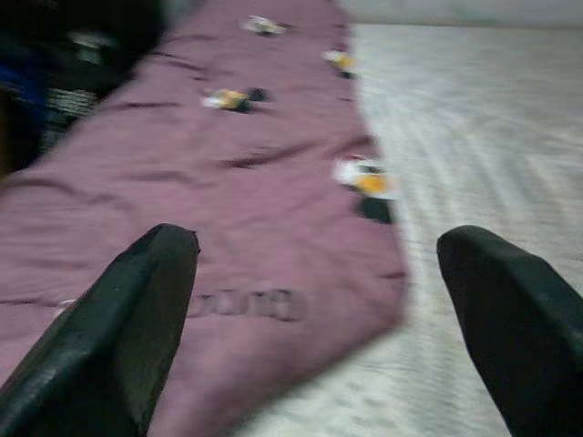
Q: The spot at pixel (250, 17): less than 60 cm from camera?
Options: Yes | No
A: No
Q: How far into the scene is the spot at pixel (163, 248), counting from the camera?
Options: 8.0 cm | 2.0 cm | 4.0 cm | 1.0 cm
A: 8.0 cm
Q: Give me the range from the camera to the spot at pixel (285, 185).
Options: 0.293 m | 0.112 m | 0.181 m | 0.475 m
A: 0.475 m
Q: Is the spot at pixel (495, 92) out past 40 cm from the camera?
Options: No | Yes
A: Yes
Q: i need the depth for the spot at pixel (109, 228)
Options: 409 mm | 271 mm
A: 409 mm
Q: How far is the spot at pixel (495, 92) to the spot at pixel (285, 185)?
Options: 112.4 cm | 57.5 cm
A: 57.5 cm
